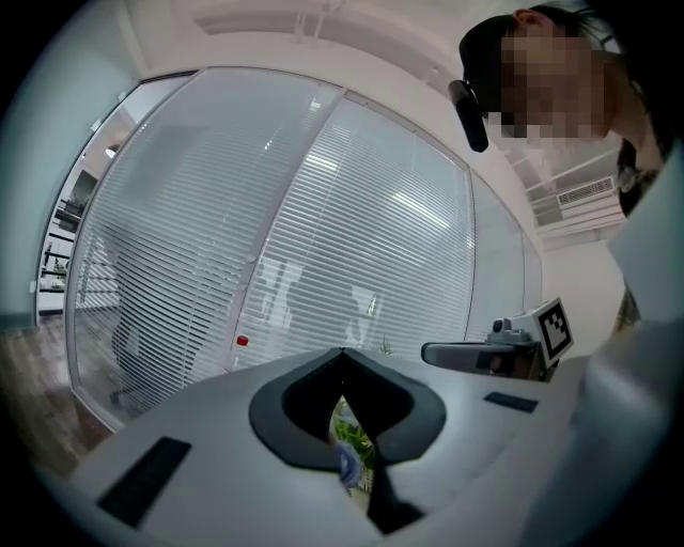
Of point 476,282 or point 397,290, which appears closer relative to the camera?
point 397,290

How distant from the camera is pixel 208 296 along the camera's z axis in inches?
17.10

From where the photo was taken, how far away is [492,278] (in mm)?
866

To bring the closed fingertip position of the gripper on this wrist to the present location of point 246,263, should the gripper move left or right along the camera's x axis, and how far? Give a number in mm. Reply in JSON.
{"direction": "left", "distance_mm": 323}

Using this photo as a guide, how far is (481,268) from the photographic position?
82.8cm

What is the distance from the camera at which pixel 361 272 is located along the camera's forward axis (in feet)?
1.97

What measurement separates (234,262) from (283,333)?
0.943ft

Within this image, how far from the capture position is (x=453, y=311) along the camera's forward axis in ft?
2.39

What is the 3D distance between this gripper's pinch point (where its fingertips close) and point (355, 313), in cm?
47.7

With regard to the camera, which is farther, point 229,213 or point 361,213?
point 361,213

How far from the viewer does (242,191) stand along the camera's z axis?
0.50m

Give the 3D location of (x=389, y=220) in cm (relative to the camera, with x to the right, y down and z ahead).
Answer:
(20.4, -22.2, 66.9)

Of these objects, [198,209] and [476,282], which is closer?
[198,209]

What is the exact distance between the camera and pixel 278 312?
0.50 m

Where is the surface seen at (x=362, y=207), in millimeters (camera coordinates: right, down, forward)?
(84, -264, 638)

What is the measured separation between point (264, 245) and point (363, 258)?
36.1cm

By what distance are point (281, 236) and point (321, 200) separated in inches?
8.22

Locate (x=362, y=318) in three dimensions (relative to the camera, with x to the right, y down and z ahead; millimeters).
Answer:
(75, 176, 581)

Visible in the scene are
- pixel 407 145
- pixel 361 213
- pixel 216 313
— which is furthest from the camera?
pixel 407 145

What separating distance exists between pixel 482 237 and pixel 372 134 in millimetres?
951

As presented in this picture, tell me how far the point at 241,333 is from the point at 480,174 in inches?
73.48

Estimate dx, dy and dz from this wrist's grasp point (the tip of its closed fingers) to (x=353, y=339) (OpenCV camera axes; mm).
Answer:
(31, 195, 452)

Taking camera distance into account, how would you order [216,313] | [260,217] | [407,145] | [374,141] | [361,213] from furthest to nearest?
[407,145] → [374,141] → [361,213] → [260,217] → [216,313]

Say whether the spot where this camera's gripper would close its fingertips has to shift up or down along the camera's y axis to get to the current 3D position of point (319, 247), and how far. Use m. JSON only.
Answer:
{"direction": "up", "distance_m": 0.140}

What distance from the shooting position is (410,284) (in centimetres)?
66.1

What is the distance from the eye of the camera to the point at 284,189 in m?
0.55

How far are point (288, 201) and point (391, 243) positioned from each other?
1.454 ft
